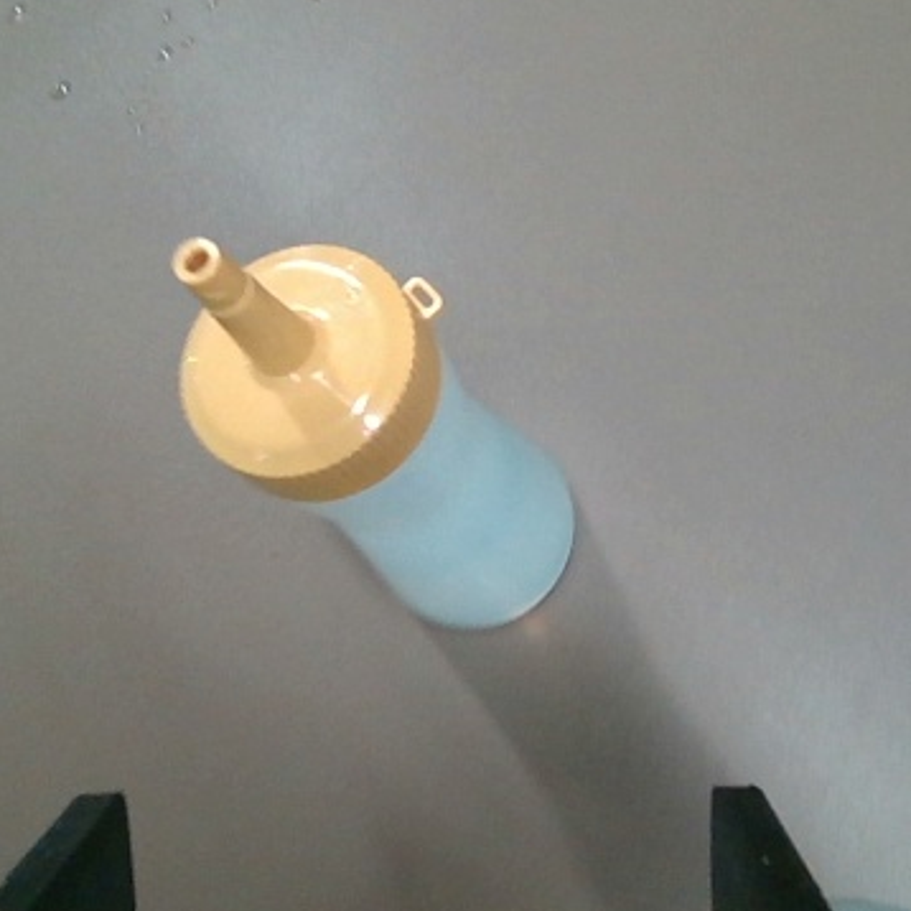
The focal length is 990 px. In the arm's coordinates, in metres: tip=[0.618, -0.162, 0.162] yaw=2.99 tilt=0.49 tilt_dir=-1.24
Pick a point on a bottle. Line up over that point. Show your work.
Bottle: at (395, 454)
Going straight down, the gripper lands at: (575, 780)
Error right in the image ≈ -0.013 m
Error up in the image ≈ 0.068 m
Image right, in the arm's axes = (cos(yaw), sin(yaw)) = (cos(2.99), sin(2.99)) = (-0.989, 0.151)
Image up, in the arm's axes = (-sin(yaw), cos(yaw)) = (-0.151, -0.989)
Move = error right * image right + error up * image up = -0.013 * (-0.989, 0.151) + 0.068 * (-0.151, -0.989) = (0.003, -0.069) m
New position = tip + move = (0.618, -0.162) + (0.003, -0.069) = (0.621, -0.231) m
Distance to move = sqrt(0.003^2 + (-0.069)^2) = 0.069 m
Already lined up (within 0.02 m)? 0.069 >= 0.02, so no
